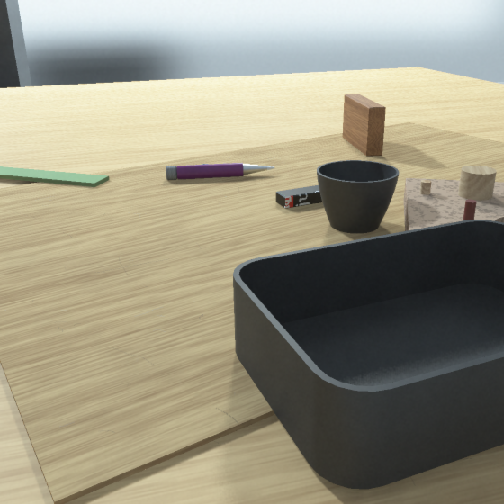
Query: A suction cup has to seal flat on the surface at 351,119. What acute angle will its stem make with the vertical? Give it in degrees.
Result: 90
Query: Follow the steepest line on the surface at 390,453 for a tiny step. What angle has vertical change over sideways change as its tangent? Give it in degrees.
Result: 90
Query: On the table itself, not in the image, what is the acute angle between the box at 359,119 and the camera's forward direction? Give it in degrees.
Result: 7
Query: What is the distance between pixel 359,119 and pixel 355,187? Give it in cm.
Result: 24.9
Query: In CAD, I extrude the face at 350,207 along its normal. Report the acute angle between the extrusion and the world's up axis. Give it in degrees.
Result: 74
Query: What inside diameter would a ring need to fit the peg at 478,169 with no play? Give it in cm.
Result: 2.3
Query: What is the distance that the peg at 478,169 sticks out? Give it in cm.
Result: 1.8
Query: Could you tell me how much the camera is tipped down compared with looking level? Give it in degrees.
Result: 24
